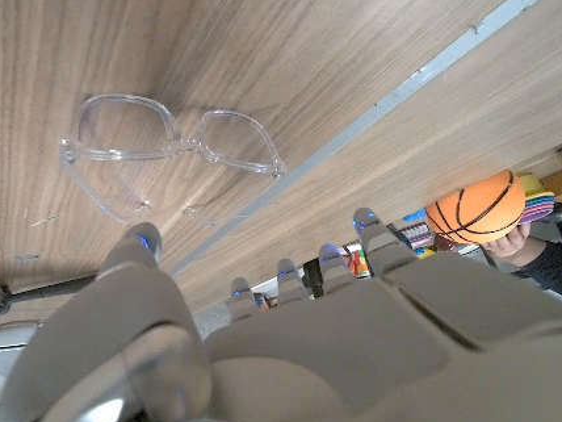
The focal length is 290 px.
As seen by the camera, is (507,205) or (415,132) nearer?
(415,132)

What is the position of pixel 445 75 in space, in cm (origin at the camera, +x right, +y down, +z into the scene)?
(11.6, -8.9, 24.3)

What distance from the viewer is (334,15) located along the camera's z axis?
173 mm

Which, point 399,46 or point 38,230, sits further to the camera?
point 38,230

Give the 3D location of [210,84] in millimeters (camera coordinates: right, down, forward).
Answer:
(-46, -74, 184)

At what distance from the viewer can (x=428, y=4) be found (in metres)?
0.187

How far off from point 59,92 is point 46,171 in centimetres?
8.0

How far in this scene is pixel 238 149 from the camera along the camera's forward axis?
0.800 ft

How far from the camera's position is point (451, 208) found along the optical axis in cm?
46.5

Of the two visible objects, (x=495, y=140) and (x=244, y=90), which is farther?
(x=495, y=140)

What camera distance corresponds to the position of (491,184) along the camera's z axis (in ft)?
1.462

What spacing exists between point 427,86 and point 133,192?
0.838 feet

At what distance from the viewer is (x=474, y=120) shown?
0.307 m

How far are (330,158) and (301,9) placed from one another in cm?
14.5

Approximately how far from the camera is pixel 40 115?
0.531 ft

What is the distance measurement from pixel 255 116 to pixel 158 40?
0.277ft

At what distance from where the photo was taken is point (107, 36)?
0.140 m

